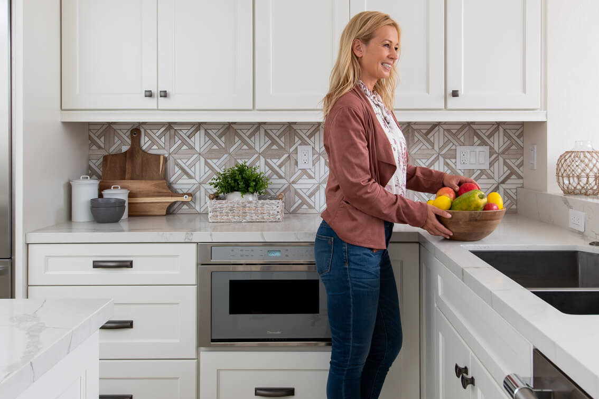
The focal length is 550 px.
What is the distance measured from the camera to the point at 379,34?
1.74m

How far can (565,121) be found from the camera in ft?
7.99

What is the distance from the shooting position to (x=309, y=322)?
2238 mm

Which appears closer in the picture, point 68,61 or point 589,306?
point 589,306

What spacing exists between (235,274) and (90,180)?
0.86 metres

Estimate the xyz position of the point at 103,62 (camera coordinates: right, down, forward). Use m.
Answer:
(-0.88, -0.62, 2.46)

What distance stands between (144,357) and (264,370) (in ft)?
1.56

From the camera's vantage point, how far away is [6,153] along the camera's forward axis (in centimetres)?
214

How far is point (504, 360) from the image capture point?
1.25 meters

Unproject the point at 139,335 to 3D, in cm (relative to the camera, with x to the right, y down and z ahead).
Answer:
(-63, 53, 226)

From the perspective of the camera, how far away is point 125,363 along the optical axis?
7.45ft

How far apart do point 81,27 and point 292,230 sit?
1.32 metres

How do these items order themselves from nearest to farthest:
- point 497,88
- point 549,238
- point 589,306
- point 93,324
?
point 93,324, point 589,306, point 549,238, point 497,88

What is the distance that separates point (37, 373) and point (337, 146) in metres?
1.07

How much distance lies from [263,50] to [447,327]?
4.59 ft

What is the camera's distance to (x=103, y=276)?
88.2 inches

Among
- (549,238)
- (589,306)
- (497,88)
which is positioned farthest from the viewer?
(497,88)

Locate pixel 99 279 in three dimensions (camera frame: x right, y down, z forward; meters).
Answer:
(-0.79, 0.31, 2.24)

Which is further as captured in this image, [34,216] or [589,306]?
[34,216]

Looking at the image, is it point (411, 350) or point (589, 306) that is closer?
point (589, 306)

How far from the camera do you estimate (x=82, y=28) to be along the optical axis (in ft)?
8.00

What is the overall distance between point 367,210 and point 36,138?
4.68 feet

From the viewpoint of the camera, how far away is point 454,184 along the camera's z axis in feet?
6.64
